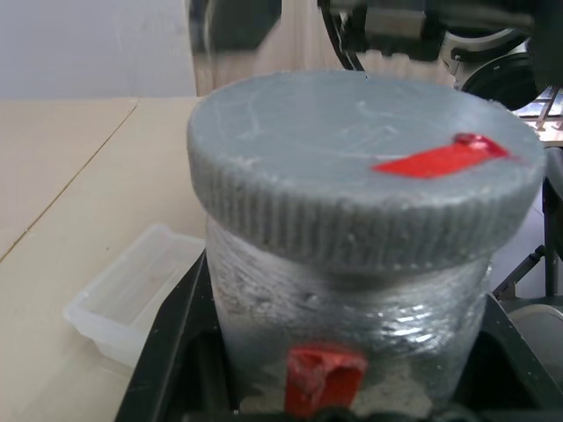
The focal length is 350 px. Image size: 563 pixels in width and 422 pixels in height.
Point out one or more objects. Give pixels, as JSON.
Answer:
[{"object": "clear box", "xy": [132, 294]}, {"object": "jar", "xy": [351, 308]}]

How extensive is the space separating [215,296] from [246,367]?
0.54 inches

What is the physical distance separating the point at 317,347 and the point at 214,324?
0.061 ft

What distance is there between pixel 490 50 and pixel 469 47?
13mm

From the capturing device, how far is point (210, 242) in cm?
6.1

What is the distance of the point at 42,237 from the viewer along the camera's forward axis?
317 mm

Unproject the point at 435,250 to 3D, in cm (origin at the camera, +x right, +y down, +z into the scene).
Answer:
(2.3, 0.6, 5.2)

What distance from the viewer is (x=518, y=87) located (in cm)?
23.0

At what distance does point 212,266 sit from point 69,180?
413 millimetres

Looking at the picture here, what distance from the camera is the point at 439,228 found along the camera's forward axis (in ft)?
0.163

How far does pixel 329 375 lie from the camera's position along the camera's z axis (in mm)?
60

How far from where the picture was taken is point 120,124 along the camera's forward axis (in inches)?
20.99

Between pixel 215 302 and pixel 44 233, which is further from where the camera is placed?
pixel 44 233

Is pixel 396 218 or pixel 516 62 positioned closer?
pixel 396 218

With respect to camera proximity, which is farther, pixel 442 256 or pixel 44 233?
pixel 44 233

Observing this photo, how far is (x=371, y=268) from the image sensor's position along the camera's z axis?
0.055 metres

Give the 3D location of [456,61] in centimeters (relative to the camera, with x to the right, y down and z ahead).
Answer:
(12.2, -10.6, 24.4)

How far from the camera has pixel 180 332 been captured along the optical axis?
6.1 cm
